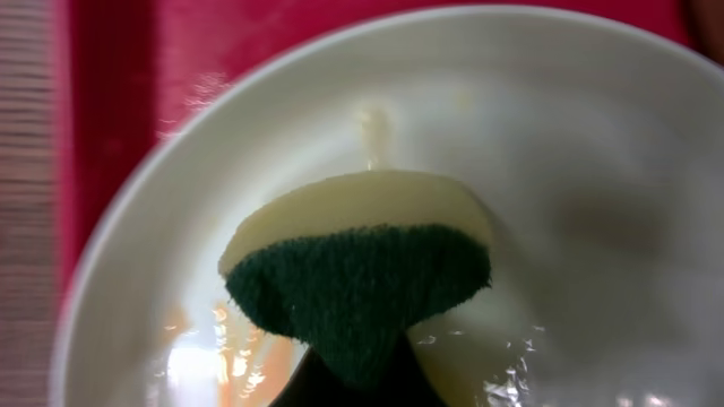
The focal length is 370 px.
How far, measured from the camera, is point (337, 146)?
3.46 inches

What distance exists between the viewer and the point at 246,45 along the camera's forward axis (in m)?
0.09

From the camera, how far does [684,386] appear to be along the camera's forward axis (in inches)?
3.90

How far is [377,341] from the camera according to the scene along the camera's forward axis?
0.220ft

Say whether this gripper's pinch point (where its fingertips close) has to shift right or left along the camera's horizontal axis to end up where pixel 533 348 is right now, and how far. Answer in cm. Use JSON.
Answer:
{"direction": "right", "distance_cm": 4.6}

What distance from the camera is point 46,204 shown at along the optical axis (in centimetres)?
9.5

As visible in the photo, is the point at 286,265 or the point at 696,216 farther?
the point at 696,216

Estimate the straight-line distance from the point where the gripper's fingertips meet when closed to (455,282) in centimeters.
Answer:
3.8

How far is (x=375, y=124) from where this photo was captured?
0.09m

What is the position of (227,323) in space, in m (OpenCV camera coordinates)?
(-0.036, 0.032, 0.097)

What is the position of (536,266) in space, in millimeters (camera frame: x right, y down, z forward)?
(45, 16, 95)

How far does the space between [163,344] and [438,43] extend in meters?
0.10

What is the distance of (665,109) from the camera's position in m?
0.09

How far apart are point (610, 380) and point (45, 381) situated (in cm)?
15.7

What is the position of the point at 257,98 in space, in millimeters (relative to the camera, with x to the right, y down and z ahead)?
(-24, -24, 84)

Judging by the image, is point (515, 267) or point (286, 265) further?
point (515, 267)

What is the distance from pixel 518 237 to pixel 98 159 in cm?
10.4

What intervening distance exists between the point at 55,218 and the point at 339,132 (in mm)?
79

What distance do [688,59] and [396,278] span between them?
0.09 metres

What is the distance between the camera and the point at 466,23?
8.4cm

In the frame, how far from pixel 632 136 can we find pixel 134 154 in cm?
12.3

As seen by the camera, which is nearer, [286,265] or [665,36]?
[286,265]

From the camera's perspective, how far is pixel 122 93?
0.287 feet

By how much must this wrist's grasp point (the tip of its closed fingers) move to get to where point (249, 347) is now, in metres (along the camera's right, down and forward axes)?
(-0.030, 0.005, 0.003)
